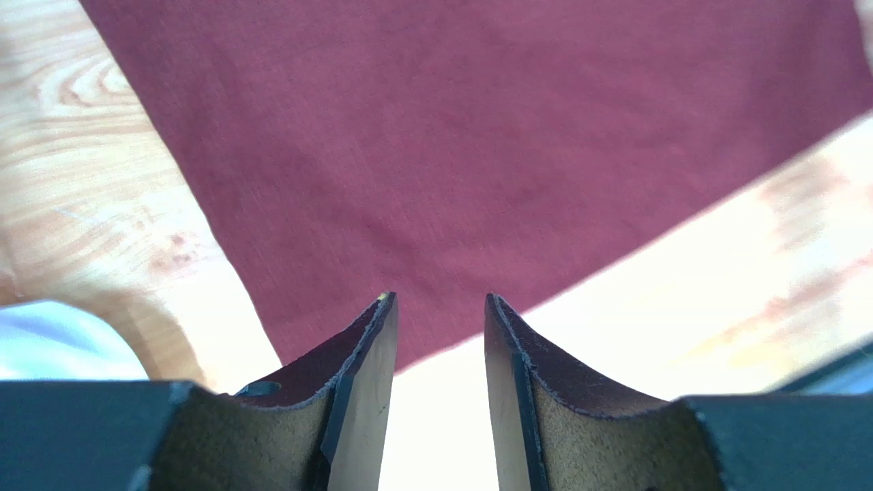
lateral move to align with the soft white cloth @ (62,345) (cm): left: 18
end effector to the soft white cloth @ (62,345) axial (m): 0.02
